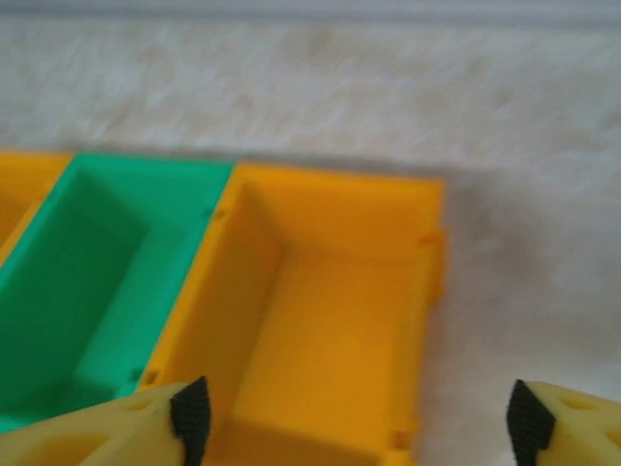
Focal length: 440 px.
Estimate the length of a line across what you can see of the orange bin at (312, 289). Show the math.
True size ≈ 12.2 cm
Edges: (166, 326), (420, 349)
Apparent size = √((420 - 166)² + (349 - 326)²) = 255 px
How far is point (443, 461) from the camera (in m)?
0.228
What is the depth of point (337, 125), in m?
0.362
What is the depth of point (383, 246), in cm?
27.5
